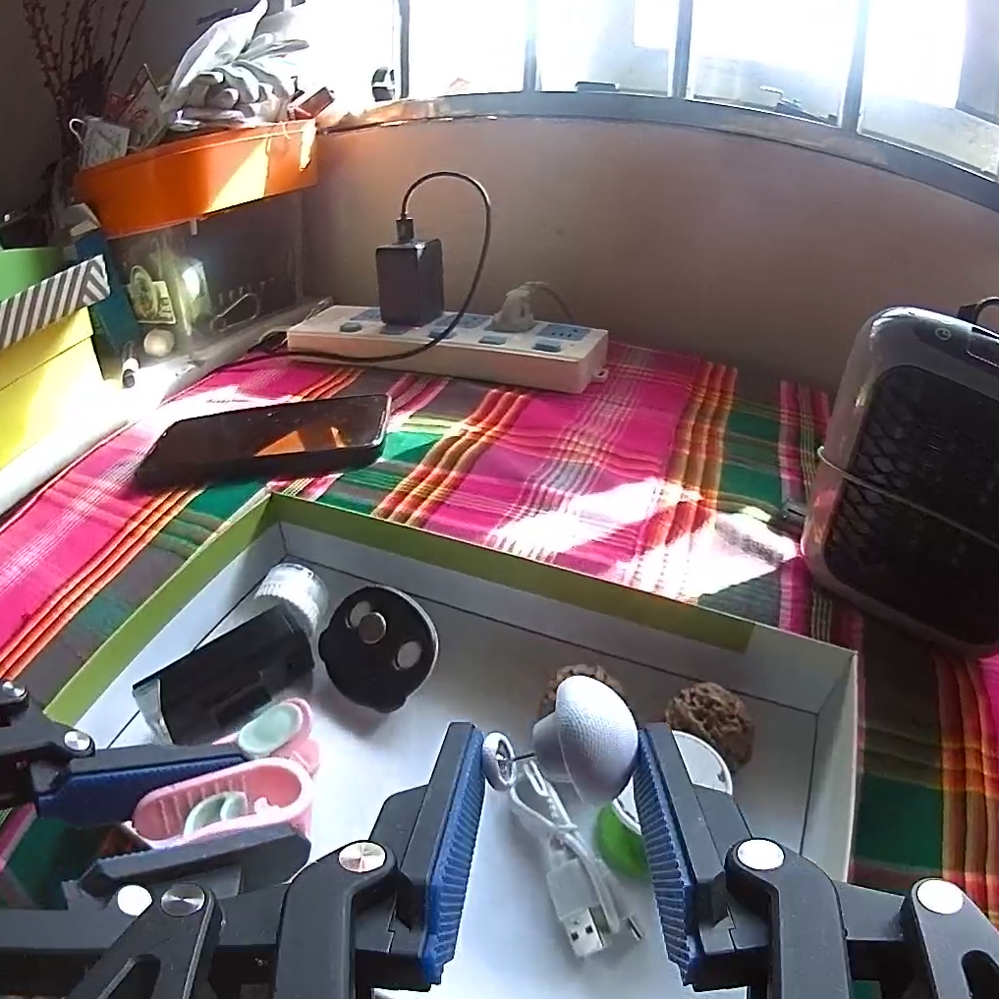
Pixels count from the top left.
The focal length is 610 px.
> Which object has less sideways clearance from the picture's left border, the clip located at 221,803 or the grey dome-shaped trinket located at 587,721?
The clip.
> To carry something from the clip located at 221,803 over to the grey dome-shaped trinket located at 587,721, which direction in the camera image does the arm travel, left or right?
Right.
